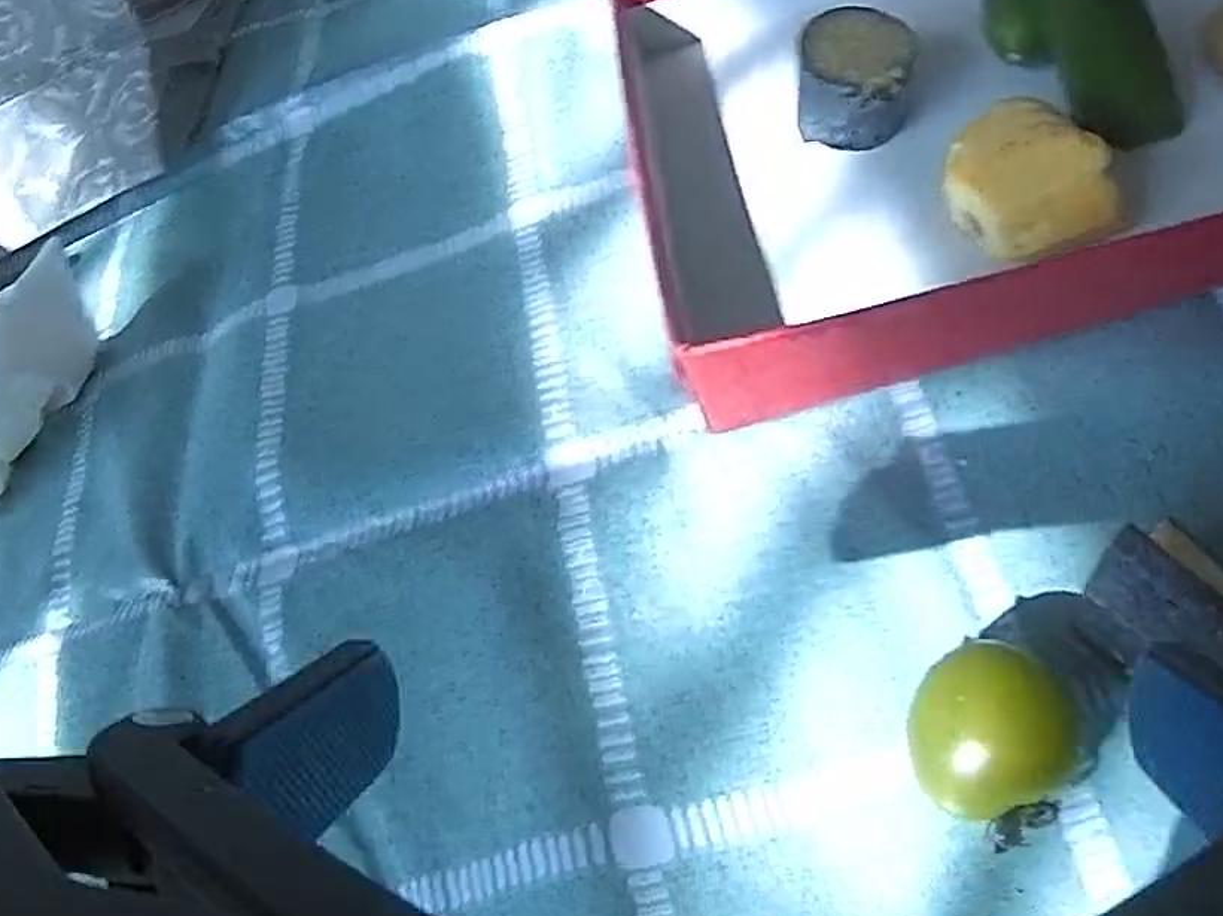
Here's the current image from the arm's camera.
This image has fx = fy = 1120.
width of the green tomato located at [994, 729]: 3.2 cm
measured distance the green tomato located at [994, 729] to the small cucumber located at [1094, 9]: 19.5 cm
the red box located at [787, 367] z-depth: 26.5 cm
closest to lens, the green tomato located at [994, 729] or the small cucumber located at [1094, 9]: The green tomato
